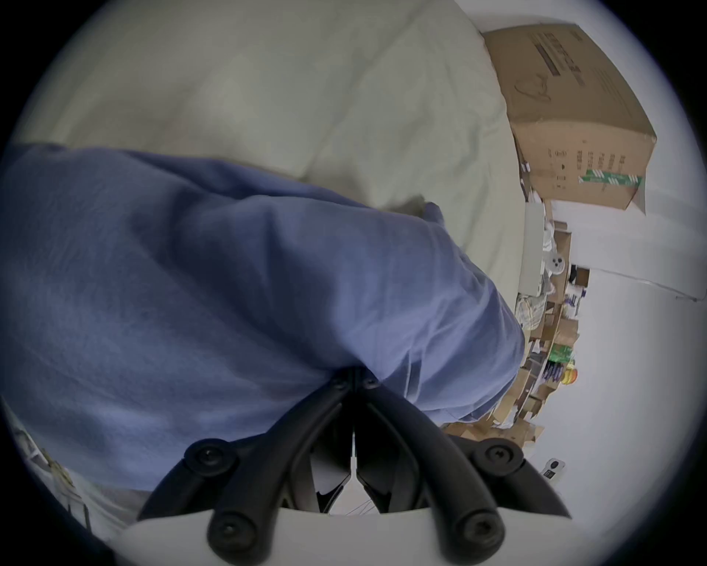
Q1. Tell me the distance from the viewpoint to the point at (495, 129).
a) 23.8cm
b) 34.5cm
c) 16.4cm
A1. a

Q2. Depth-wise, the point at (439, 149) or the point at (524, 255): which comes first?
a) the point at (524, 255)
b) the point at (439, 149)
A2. b

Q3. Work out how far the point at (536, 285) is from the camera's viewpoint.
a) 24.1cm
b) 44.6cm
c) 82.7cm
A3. b

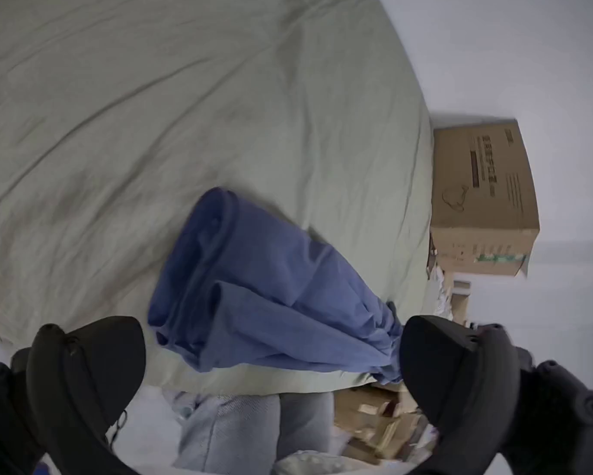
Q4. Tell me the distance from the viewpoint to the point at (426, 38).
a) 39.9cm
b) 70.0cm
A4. b

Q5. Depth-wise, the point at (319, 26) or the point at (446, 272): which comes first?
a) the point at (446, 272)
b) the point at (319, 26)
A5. b

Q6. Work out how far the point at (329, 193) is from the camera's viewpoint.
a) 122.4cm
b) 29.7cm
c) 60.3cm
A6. b

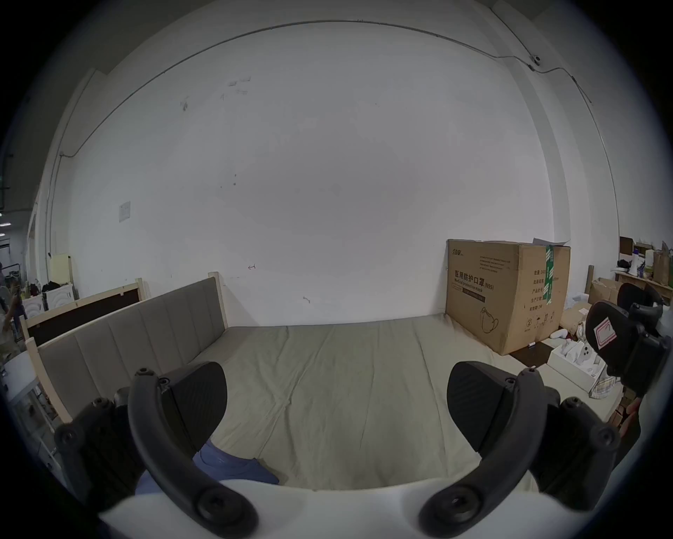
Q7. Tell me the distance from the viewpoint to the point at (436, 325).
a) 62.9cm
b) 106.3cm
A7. b

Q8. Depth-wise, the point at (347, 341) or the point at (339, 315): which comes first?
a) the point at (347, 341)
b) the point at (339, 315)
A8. a

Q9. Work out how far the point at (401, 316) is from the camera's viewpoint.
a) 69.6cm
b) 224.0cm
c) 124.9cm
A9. c

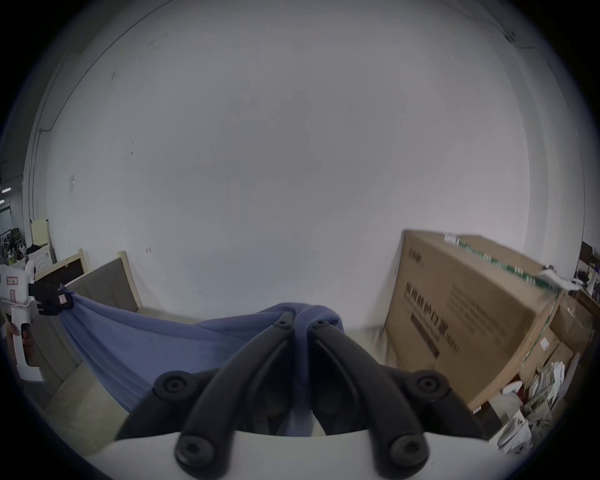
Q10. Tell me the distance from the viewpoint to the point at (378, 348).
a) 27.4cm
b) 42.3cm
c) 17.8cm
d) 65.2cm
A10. d

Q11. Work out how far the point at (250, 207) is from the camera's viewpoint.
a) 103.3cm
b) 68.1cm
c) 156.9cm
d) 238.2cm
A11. b

